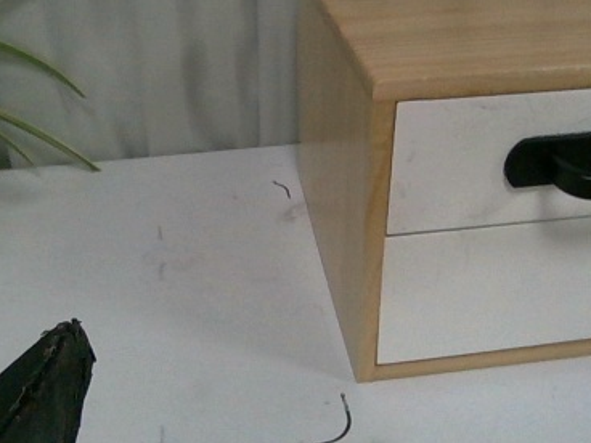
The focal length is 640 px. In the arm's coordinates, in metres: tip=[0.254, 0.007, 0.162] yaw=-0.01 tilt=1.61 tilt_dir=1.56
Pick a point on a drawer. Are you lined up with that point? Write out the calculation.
Drawer: at (447, 167)
Where the gripper would land, going straight down: below the picture
Offset right in the picture ≈ 0.085 m
Offset up in the picture ≈ 0.215 m
Picture right, in the arm's axes = (cos(yaw), sin(yaw)) = (cos(-0.01), sin(-0.01)) = (1.000, -0.010)
Picture up, in the arm's axes = (-sin(yaw), cos(yaw)) = (0.010, 1.000)
Move = offset right × picture right + offset up × picture up = 0.085 × (1.000, -0.010) + 0.215 × (0.010, 1.000) = (0.087, 0.214) m
New position = tip + move = (0.254, 0.007) + (0.087, 0.214) = (0.341, 0.221) m
Length of the move = √(0.087² + 0.214²) = 0.231 m
Lined up (within 0.02 m)? 0.231 ≥ 0.02, so no
